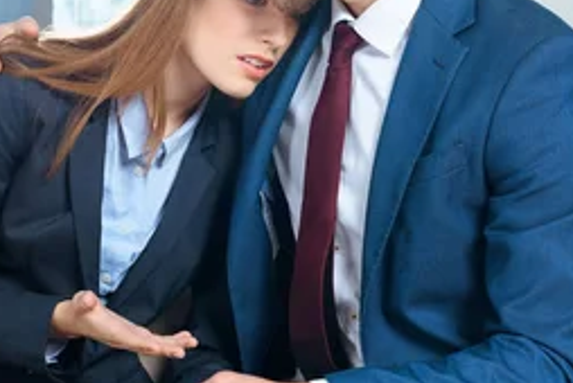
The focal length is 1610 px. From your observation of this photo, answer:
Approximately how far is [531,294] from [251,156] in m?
0.39

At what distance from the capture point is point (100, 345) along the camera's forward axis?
1.98 metres

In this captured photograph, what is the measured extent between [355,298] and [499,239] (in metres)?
0.24

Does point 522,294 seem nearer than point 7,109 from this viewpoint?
Yes

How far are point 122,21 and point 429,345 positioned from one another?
57cm

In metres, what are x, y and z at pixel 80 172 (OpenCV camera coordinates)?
(-0.25, -0.02, 1.94)

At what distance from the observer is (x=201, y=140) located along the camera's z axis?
1.99 m

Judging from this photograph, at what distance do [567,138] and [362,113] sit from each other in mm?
267

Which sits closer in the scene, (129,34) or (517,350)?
(517,350)

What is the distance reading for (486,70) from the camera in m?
1.72

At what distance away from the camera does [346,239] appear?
1.83m

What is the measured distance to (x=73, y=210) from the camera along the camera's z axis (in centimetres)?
194

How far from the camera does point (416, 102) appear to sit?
1745 millimetres

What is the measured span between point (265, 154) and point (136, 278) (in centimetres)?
25

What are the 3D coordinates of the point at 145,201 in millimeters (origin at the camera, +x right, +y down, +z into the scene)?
(-176, 13, 2009)

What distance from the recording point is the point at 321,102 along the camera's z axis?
72.6 inches

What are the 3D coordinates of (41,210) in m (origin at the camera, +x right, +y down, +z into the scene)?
(-0.30, 0.02, 1.95)

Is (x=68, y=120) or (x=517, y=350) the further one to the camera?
(x=68, y=120)

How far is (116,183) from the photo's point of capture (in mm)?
2013

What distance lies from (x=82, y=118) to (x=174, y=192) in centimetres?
14

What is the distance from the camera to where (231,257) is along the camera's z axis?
186cm
